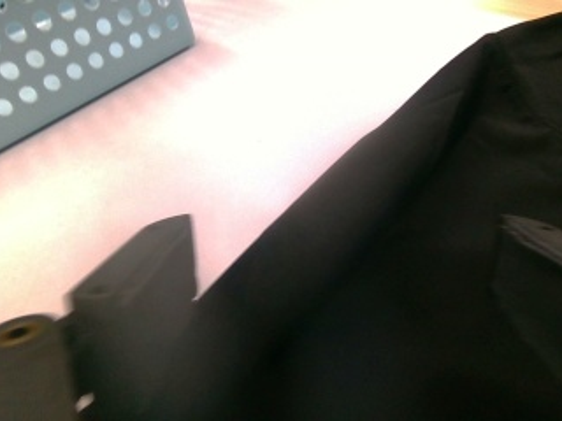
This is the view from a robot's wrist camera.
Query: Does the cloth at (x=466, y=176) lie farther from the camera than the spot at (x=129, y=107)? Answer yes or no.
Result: No.
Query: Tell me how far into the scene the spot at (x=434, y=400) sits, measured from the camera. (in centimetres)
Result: The camera is 11.3 centimetres from the spot at (x=434, y=400).
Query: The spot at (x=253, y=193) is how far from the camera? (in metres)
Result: About 0.184 metres from the camera.
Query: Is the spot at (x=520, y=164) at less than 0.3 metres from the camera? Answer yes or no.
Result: Yes.
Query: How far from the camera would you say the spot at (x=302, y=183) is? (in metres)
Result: Maybe 0.182 metres.
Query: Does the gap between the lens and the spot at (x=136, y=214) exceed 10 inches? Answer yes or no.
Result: No.
